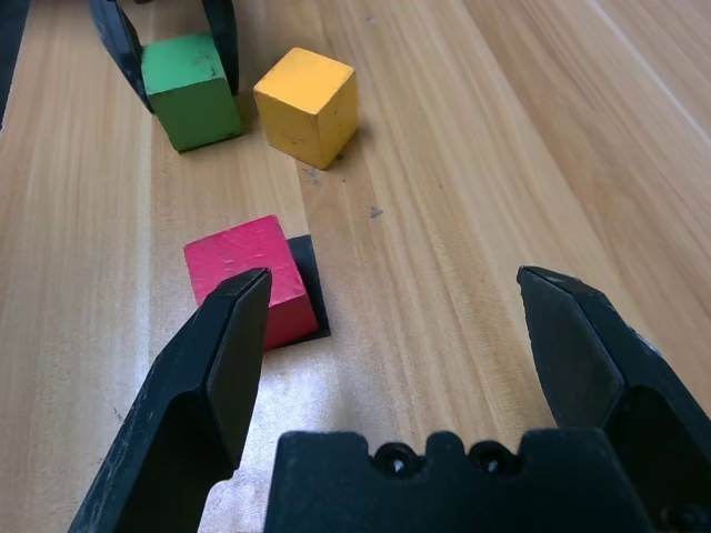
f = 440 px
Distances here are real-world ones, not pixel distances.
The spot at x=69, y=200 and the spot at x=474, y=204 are 9 in apart.
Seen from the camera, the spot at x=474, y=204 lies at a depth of 9 in.
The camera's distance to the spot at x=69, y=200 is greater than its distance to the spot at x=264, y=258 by 2 in.
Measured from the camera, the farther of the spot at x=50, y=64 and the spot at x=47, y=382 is the spot at x=50, y=64.
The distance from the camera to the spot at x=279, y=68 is 9 in.
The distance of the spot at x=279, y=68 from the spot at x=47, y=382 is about 7 in.
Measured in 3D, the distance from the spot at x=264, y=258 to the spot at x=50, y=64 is 10 in.
